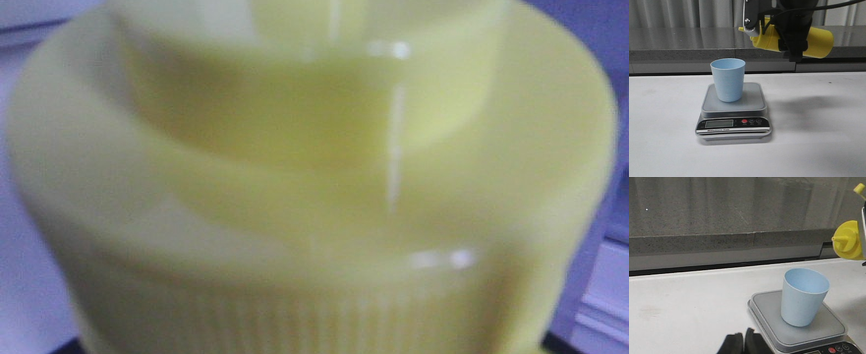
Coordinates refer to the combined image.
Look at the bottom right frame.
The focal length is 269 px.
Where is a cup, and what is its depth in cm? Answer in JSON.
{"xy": [805, 297], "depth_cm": 41.6}
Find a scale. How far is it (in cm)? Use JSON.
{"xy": [829, 327], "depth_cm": 47.8}
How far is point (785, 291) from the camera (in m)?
0.442
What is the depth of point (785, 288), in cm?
43.8
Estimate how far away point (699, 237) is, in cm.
59.6
